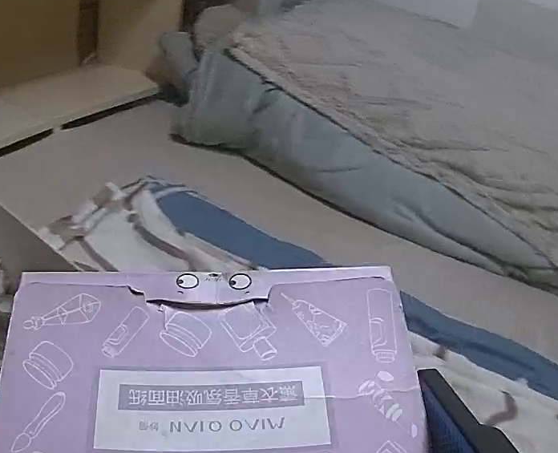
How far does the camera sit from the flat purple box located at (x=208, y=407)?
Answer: Approx. 9.4 centimeters
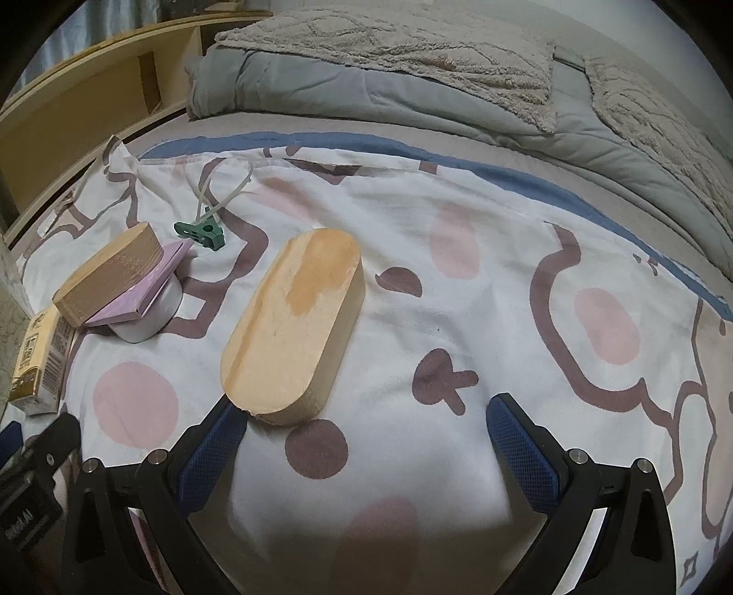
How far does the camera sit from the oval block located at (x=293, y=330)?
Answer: Approx. 9.7 centimeters
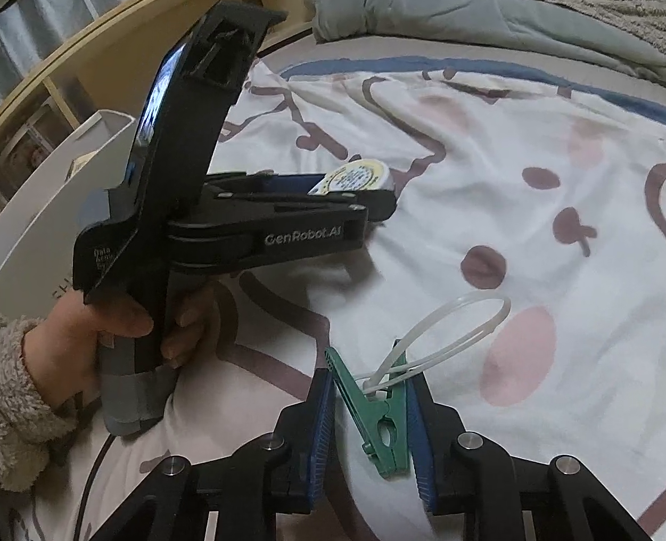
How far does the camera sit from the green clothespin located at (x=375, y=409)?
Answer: Approx. 10.8 centimeters
